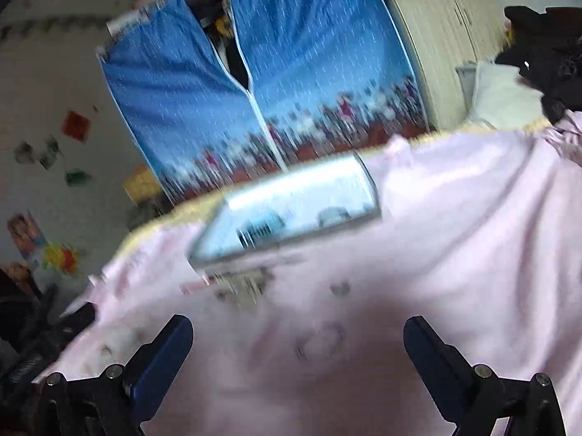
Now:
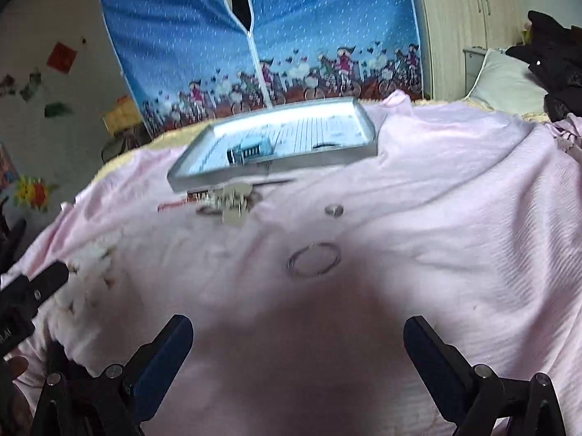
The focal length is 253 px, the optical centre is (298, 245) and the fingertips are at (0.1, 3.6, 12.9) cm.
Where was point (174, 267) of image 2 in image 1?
[195, 354]
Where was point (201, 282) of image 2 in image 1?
[219, 371]
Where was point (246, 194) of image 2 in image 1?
[258, 281]
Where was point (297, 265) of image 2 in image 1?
[305, 351]
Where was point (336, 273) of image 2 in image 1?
[341, 355]
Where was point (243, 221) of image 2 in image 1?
[257, 306]
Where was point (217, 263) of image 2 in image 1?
[233, 350]
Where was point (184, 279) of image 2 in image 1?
[204, 367]
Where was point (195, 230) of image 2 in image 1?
[215, 316]
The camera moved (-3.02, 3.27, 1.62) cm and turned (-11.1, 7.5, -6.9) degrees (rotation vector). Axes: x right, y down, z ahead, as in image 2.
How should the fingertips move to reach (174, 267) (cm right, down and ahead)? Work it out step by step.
In image 1: (195, 354)
Lens distortion: too large to triangulate
Depth by eye ≈ 22.1 cm
Right of the camera ≈ -11.9 cm
Down from the camera ≈ 2.1 cm
Offset = (right, down, depth) - fingertips = (-11.9, 2.1, 22.1) - (0.1, 3.6, 12.9) = (-12.0, -1.5, 9.2) cm
Would closing now pinch that exact spot? no
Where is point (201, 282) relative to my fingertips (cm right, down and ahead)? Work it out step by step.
In image 1: (219, 371)
Lens distortion: too large to triangulate
Depth by eye ≈ 20.6 cm
Right of the camera ≈ -8.3 cm
Down from the camera ≈ 3.2 cm
Offset = (right, down, depth) - fingertips = (-8.3, 3.2, 20.6) - (0.1, 3.6, 12.9) = (-8.4, -0.4, 7.7) cm
Would closing now pinch that exact spot? no
